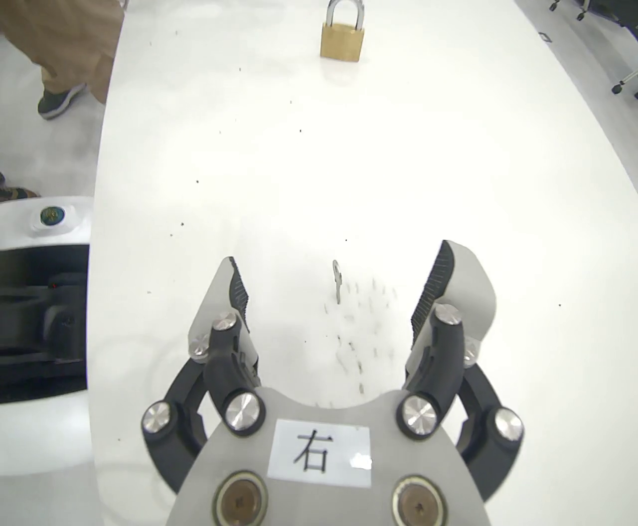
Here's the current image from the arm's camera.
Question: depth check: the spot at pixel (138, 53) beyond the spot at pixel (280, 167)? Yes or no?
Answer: yes

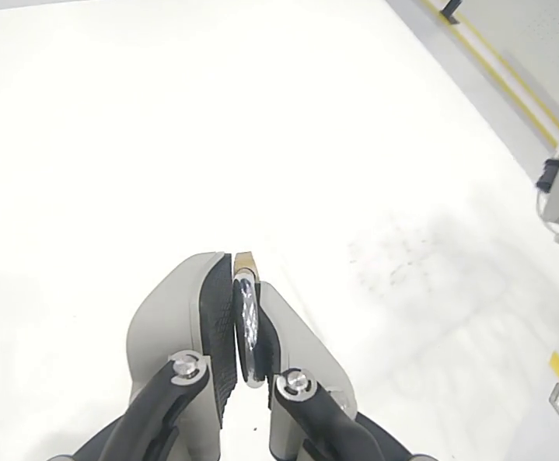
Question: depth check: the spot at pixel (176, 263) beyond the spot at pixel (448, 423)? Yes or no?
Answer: no

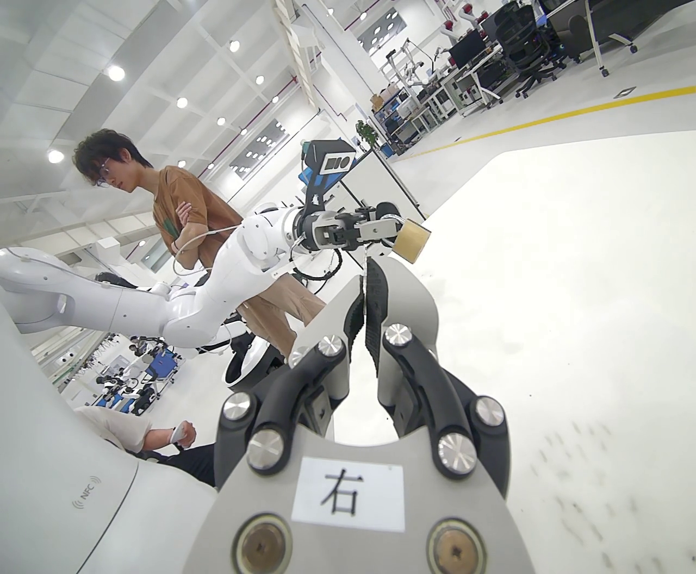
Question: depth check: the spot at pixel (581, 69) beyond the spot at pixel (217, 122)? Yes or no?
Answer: no

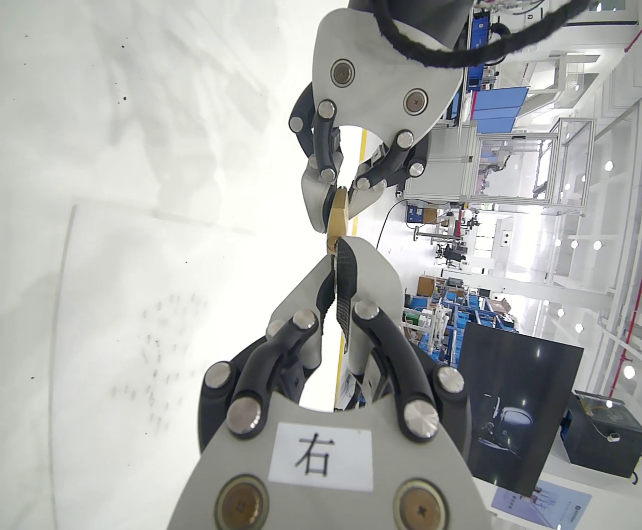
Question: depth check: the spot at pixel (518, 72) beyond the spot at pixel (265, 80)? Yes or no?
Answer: yes

